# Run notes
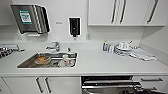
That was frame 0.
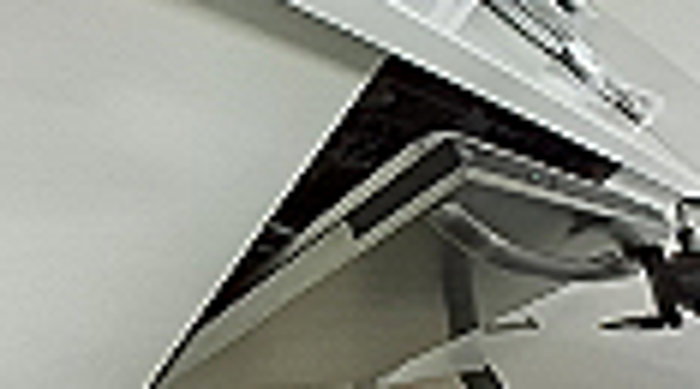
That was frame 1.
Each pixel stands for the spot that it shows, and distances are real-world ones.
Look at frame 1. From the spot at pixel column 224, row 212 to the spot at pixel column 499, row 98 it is 10.9 inches.
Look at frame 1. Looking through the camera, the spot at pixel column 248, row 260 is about 26.8 inches away.
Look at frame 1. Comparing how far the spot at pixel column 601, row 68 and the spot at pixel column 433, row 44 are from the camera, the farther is the spot at pixel column 601, row 68.
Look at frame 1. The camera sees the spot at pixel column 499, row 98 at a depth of 19.6 inches.
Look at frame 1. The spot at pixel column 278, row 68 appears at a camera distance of 16.5 inches.
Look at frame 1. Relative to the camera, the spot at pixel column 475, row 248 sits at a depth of 18.6 inches.
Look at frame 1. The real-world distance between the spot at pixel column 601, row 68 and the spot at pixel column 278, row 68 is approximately 41.1 inches.
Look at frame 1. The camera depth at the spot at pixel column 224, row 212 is 20.4 inches.
